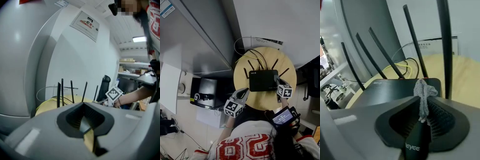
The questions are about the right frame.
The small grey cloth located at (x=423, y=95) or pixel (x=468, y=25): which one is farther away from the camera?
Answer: pixel (x=468, y=25)
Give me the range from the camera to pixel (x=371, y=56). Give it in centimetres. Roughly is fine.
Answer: 26 centimetres
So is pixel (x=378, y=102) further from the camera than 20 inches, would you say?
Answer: no
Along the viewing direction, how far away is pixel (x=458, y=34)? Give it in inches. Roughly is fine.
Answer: 9 inches
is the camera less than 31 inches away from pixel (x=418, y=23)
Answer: yes
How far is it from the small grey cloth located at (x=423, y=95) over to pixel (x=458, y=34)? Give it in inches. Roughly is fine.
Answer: 14 inches
